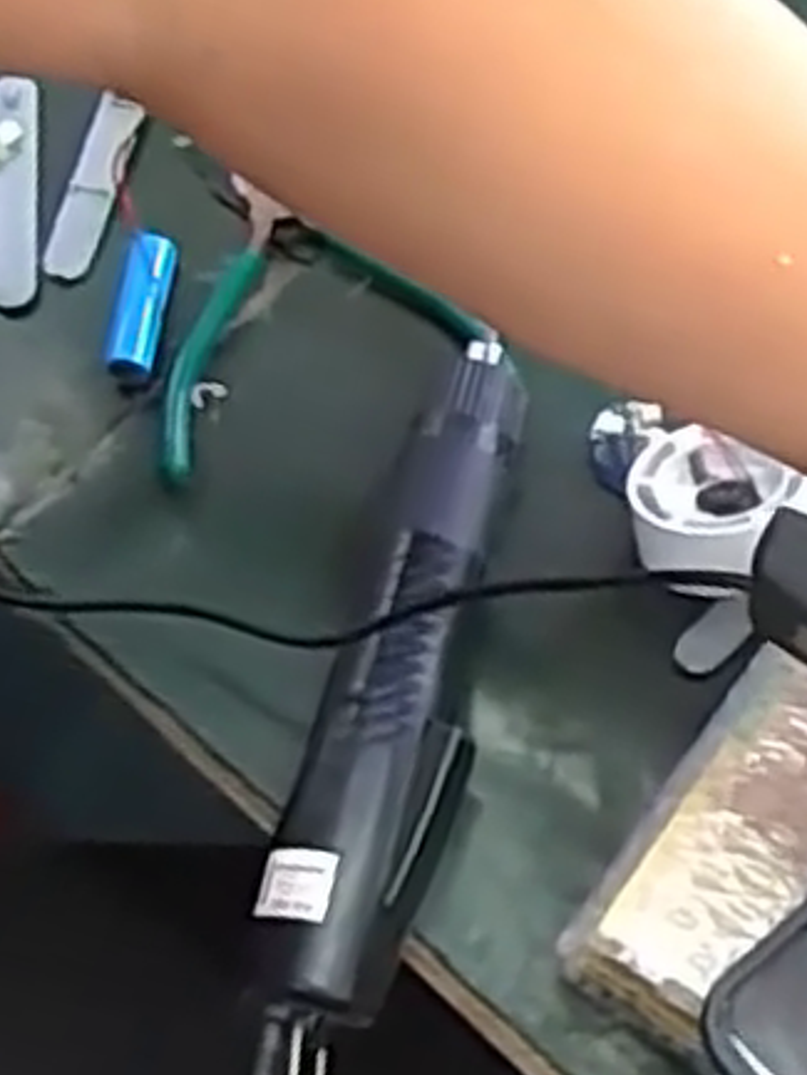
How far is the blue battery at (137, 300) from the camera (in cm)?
51.7
